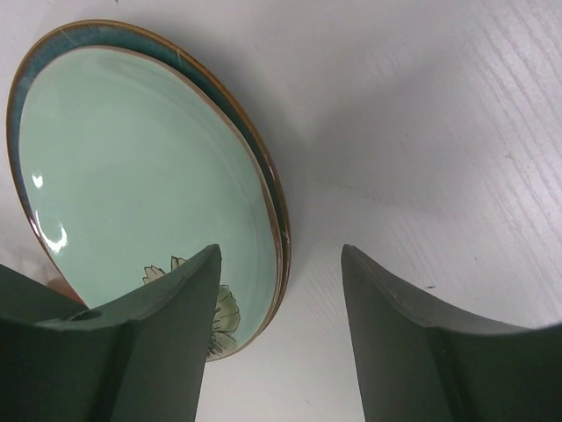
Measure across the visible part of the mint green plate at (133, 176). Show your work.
True size ≈ 19.7 cm
Opposite edges: (65, 53), (233, 352)
Size in the image = sqrt((233 - 65)^2 + (352 - 53)^2) = 343 px
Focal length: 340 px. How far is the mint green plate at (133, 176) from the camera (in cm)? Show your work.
Distance = focal length * true size / size in the image = 340 * 19.7 / 343 = 19.5 cm
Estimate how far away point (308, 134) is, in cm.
17.7
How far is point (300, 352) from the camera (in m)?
0.236
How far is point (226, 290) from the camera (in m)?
0.208
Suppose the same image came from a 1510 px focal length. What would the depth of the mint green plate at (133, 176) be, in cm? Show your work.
Distance = focal length * true size / size in the image = 1510 * 19.7 / 343 = 86.7 cm
